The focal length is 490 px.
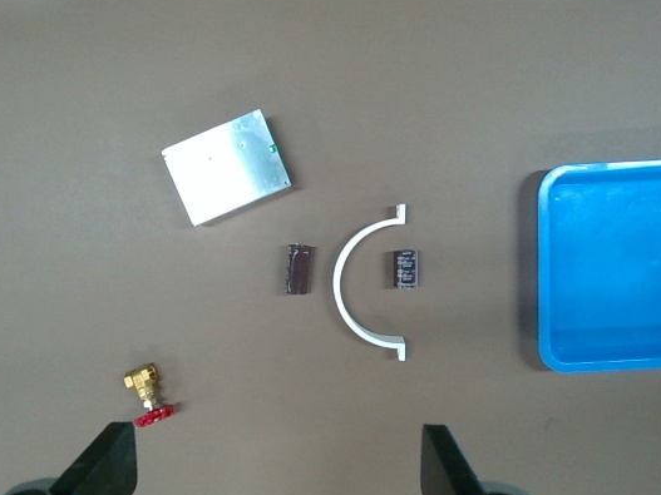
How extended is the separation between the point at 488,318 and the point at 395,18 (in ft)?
1.321

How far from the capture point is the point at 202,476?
0.645 m

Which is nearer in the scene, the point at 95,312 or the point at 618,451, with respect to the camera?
the point at 95,312

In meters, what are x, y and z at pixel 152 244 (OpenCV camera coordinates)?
(-0.232, -0.003, 0.623)

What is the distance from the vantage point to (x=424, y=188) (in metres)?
0.634

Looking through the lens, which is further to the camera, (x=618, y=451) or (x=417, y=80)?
(x=618, y=451)

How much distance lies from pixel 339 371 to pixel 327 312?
3.20 inches

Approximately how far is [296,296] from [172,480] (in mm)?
309

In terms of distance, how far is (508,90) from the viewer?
63.1cm

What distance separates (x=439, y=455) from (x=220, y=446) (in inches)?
23.13

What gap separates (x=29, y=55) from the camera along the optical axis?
602 mm

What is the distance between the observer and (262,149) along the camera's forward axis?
58.5cm

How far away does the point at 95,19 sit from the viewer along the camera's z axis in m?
0.604

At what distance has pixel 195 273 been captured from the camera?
0.628 metres

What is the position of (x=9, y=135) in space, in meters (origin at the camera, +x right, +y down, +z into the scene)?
(-0.412, -0.143, 0.606)

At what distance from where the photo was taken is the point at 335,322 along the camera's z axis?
0.640m
